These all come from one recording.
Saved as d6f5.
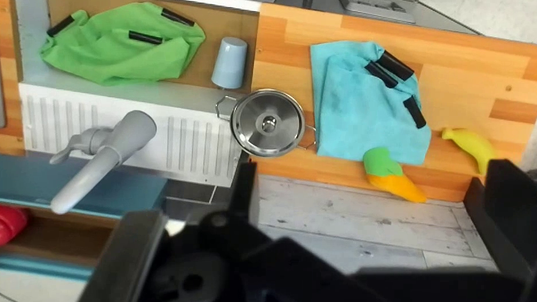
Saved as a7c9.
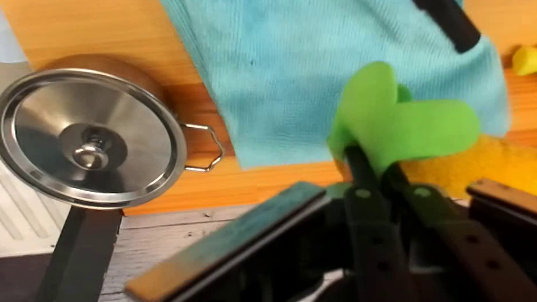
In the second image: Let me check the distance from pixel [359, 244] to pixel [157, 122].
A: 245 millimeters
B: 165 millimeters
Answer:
B
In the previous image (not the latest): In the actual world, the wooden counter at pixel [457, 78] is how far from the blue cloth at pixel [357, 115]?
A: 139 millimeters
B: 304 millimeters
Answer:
A
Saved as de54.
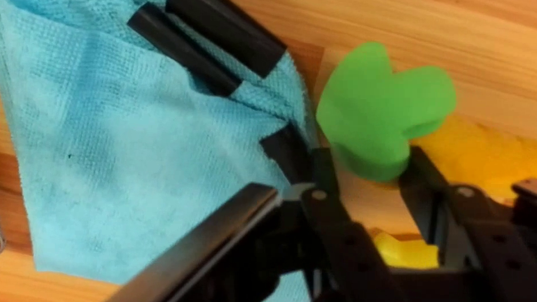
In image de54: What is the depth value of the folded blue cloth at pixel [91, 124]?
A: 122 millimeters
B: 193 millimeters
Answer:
B
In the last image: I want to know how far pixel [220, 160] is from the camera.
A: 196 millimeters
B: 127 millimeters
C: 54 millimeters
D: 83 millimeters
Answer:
A
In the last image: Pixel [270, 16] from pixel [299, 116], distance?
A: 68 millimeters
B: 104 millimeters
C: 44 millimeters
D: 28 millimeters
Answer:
C
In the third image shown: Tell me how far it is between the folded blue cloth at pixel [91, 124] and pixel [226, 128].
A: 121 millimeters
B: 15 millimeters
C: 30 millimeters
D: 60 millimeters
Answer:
D
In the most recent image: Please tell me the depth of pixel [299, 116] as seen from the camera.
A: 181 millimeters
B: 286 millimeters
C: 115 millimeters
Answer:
A
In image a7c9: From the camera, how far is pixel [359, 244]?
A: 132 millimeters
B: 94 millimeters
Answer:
B
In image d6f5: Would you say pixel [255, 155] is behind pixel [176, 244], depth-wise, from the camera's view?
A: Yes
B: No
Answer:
A
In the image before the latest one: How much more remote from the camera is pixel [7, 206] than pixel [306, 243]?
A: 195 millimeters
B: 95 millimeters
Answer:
A
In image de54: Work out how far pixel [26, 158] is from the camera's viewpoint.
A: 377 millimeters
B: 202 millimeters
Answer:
B
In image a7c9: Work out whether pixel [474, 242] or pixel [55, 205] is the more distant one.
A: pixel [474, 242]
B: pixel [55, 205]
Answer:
B
